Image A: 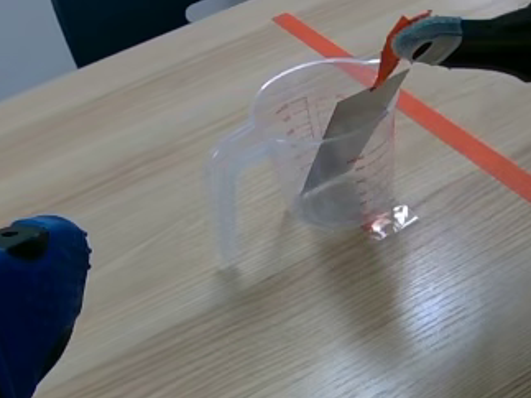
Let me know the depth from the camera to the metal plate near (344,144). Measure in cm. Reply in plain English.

Roughly 37.0 centimetres.

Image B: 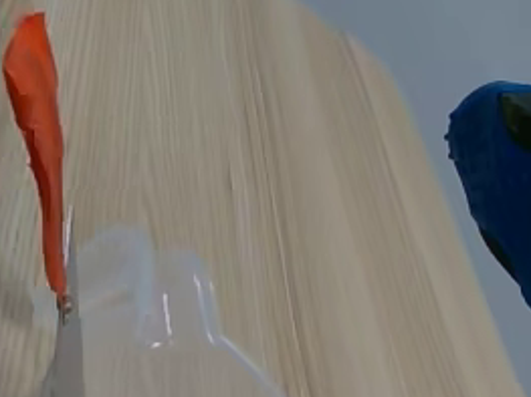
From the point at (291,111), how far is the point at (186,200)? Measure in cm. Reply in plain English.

17.9 centimetres or so.

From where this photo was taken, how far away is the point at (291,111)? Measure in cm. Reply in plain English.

Looks like 57.9 centimetres.

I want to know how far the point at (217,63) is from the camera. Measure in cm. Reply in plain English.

It's roughly 54.2 centimetres from the lens.

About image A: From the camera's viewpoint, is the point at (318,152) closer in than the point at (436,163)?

Yes

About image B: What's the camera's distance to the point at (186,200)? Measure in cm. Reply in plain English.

Roughly 42.3 centimetres.

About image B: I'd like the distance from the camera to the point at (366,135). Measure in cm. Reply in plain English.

The camera is 64.9 centimetres from the point at (366,135).

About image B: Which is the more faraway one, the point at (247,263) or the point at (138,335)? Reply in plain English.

The point at (247,263) is the farther one.

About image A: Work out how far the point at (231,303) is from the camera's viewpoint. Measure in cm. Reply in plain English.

The camera is 40.5 centimetres from the point at (231,303).

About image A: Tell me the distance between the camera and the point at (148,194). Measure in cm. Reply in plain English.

50.9 centimetres or so.

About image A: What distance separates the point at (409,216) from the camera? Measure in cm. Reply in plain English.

Maybe 43.1 centimetres.

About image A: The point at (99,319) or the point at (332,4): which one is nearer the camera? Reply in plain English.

The point at (99,319), it seems.

